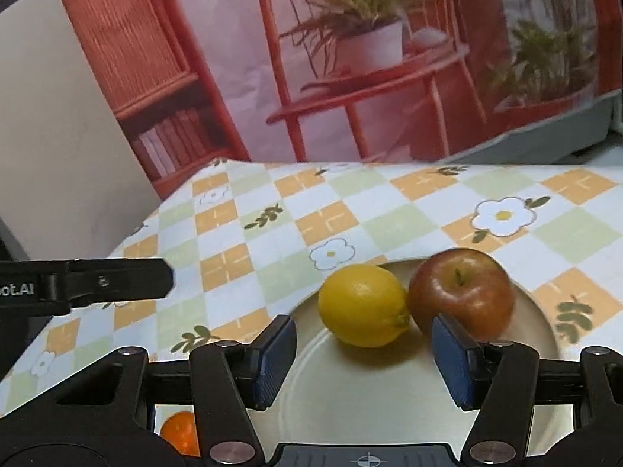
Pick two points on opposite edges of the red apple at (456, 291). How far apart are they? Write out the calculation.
Actual span ~ 6.4 cm
Edges: (408, 286), (514, 299)
Span in the image = sqrt((514 - 408)**2 + (299 - 286)**2) = 107 px
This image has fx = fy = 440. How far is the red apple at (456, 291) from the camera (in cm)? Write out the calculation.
Distance from the camera = focal length * actual span / span in the image = 440 * 6.4 / 107 = 26.3 cm
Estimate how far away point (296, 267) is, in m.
0.398
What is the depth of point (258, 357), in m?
0.102
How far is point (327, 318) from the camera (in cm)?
28.2
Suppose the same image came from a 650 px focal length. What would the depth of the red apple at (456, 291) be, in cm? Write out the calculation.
Distance from the camera = focal length * actual span / span in the image = 650 * 6.4 / 107 = 38.9 cm
